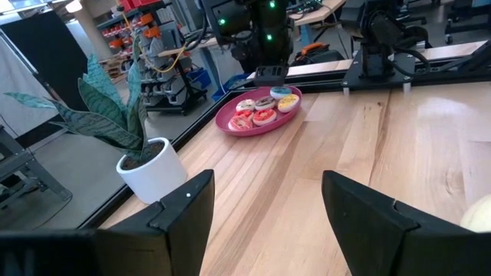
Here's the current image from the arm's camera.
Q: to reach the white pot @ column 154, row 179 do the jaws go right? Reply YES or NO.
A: NO.
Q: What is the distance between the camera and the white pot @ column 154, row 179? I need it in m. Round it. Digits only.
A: 0.40
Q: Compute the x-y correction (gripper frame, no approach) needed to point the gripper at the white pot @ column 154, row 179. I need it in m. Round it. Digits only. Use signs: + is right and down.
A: -0.16, 0.14
